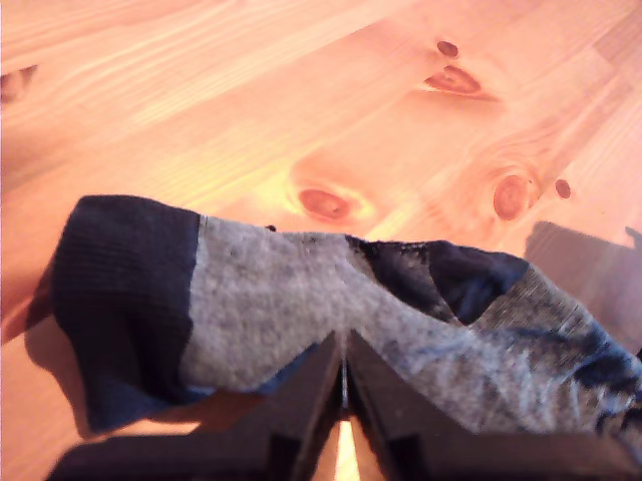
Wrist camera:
### the depth at the surface at (540,315)?
(A) 11.1 in (B) 7.1 in (C) 4.6 in
(B)

### The surface at (600,201) — depth?
(A) 6.0 in (B) 10.7 in
(B)

### How far into the scene is the surface at (383,386), counting from the camera?
(A) 2.0 in (B) 3.8 in
(B)

### What depth would a depth sensor at the camera report for the surface at (197,95)?
(A) 11.6 in (B) 8.3 in (C) 5.9 in
(B)

### From this vantage point, how far off is the surface at (70,162)?
(A) 29.2 in (B) 14.3 in (C) 59.4 in (D) 7.0 in
(D)

### 10 in — is the surface at (2,161) closer than that to the camera?
(A) No (B) Yes
(B)

### Please give distance of the surface at (70,162) from the surface at (383,386).
(A) 12.6 in (B) 26.2 in (C) 6.1 in
(C)

